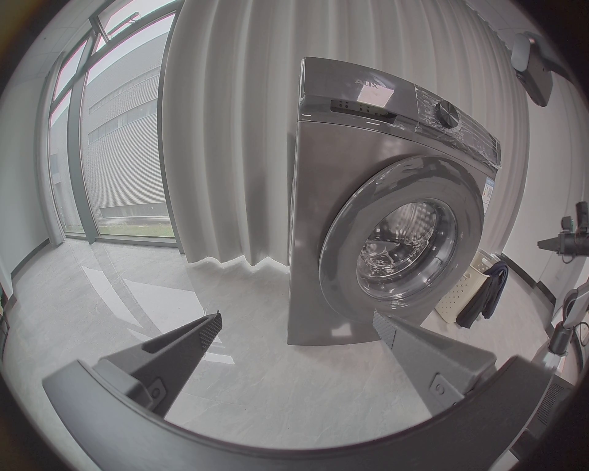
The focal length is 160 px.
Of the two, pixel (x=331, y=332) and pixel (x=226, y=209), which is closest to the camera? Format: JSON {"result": "pixel (x=331, y=332)"}
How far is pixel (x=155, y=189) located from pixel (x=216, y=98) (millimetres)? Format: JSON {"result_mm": 821}
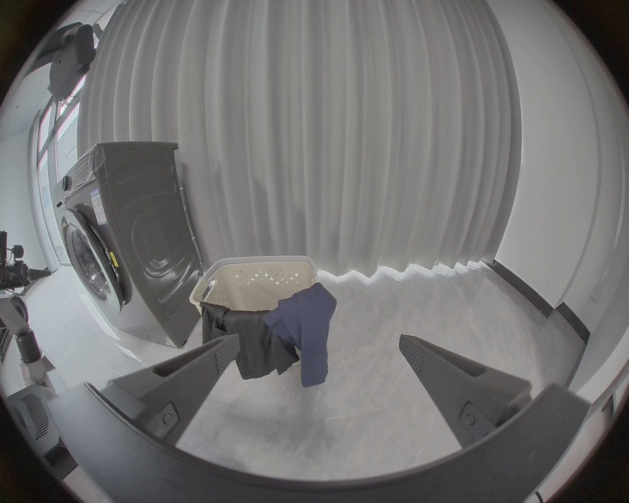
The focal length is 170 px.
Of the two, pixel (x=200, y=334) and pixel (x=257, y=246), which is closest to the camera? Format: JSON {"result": "pixel (x=200, y=334)"}
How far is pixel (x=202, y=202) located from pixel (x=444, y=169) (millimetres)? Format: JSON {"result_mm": 1430}
